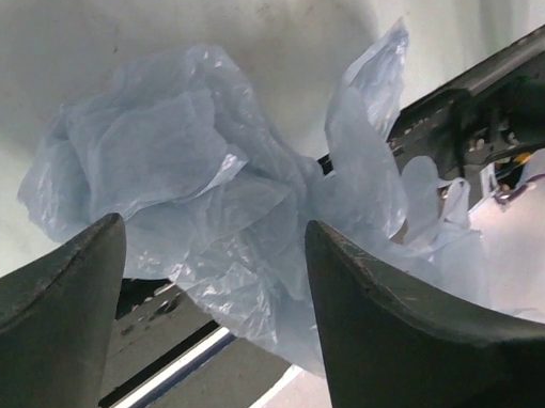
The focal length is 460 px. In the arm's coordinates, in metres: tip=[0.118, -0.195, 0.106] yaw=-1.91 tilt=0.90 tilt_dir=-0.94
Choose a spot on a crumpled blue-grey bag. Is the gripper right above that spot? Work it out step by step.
Crumpled blue-grey bag: pixel (188, 163)
Spot straight below the gripper: (177, 216)
Gap right in the image ≈ 0.004 m
Gap up in the image ≈ 0.019 m
Image right, in the arm's axes = (cos(yaw), sin(yaw)) = (cos(-1.91), sin(-1.91)) = (-0.333, -0.943)
Image up, in the arm's axes = (-sin(yaw), cos(yaw)) = (0.943, -0.333)
Move = gap right × image right + gap up × image up = 0.004 × (-0.333, -0.943) + 0.019 × (0.943, -0.333) = (0.017, -0.010) m
Goal = tip + move = (0.118, -0.195) + (0.017, -0.010) = (0.135, -0.205) m
Length of the move = √(0.017² + (-0.010)²) = 0.01972 m
Lined up (within 0.02 m)? 0.01972 < 0.02, so yes
